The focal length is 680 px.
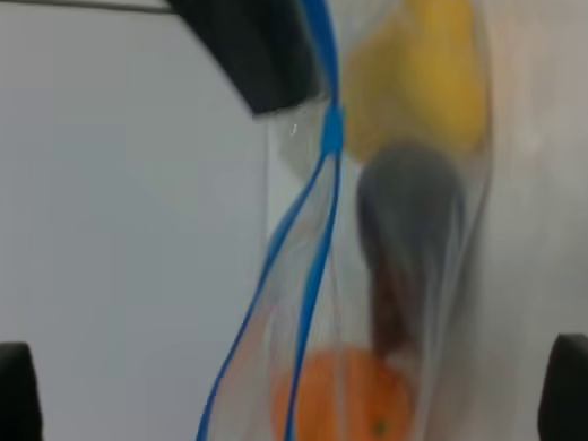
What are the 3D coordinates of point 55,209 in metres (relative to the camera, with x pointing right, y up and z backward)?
(-0.157, 0.007, -0.450)

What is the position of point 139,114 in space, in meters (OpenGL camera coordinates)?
(-0.102, 0.070, -0.450)

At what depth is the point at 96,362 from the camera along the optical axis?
0.452m

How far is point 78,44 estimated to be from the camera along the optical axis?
0.452 m

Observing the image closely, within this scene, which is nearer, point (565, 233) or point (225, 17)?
point (225, 17)

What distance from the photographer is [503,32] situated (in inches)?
10.18

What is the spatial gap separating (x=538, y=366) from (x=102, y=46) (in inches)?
13.24

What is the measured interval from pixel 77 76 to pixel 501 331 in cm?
32.0

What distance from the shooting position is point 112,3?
17.83 inches

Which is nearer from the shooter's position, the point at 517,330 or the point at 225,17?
the point at 225,17

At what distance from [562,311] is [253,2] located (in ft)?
0.546

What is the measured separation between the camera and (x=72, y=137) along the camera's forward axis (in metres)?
0.451

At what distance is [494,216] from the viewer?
263 millimetres

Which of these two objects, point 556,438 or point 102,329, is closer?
point 556,438

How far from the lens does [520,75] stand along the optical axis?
251mm

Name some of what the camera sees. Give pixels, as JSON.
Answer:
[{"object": "bag", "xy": [361, 282]}]

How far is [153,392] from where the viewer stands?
0.454m

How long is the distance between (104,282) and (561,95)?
315mm
